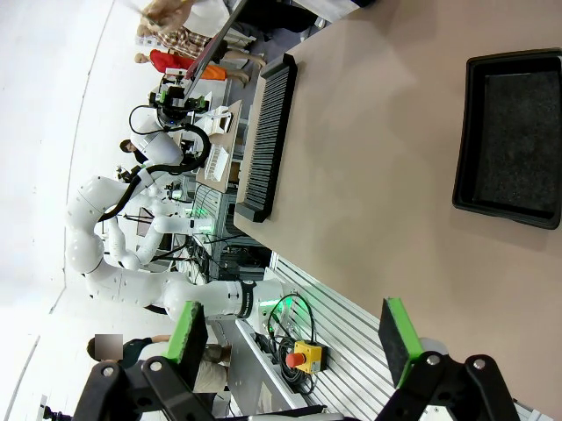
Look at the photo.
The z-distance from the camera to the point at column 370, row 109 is 53cm.
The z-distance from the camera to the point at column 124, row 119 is 446cm.
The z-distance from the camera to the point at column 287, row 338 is 95cm.
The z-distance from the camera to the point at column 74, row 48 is 370cm.
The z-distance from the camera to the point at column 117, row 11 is 384cm.
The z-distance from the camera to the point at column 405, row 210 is 44cm.
